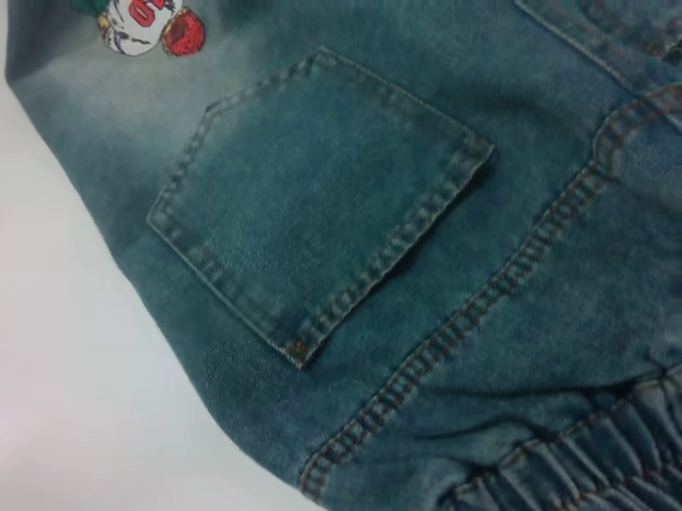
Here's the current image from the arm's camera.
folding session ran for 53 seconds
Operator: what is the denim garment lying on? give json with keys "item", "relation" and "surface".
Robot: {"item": "denim garment", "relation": "on", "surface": "plain white surface"}
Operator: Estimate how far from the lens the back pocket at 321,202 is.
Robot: 283mm
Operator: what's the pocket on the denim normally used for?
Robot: holding small items
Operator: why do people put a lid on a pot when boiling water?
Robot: it keeps the heat in so the water boils faster.
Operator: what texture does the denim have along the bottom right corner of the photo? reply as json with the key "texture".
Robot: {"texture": "gathered and ruffled"}
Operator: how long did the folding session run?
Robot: 53 seconds
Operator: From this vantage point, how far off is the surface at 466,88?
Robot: 272mm
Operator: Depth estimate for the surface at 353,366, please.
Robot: 253mm
